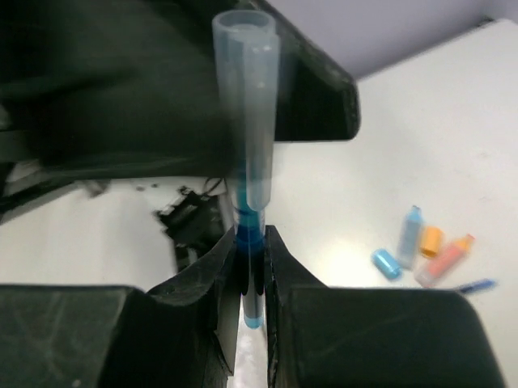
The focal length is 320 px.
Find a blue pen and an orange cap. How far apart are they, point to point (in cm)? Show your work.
Blue pen: at (486, 283), depth ≈ 42.1 cm
Orange cap: at (432, 236), depth ≈ 46.1 cm
Gap across the image ≈ 7.8 cm
Depth gap = 46.1 - 42.1 = 4.0 cm
Distance = √(gap across the image² + depth gap²) = √(7.8² + 4.0²) = 8.8 cm
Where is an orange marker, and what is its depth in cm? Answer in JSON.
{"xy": [456, 250], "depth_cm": 44.5}
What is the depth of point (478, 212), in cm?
47.6
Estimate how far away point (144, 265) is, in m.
0.597
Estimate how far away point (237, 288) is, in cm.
12.0
